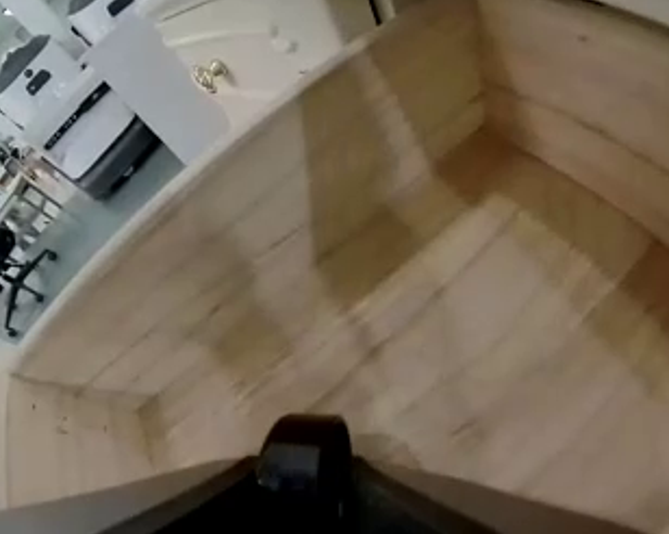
Comparing the point at [246, 261] with the point at [465, 142], the nearer to the camera is the point at [246, 261].
Depth-wise, of the point at [237, 90] and the point at [114, 257], the nearer is the point at [114, 257].
The camera is separated from the point at [59, 341] by 10 cm.
Comparing the point at [261, 207] and the makeup near [305, 491], the more distant object is the point at [261, 207].
The point at [439, 511] lies at roughly 6 cm from the camera.
The segment joining the point at [246, 261] and the makeup near [305, 491] has a length of 8 cm.
The estimated distance from the point at [114, 257] to the point at [59, 341] is 4 cm.
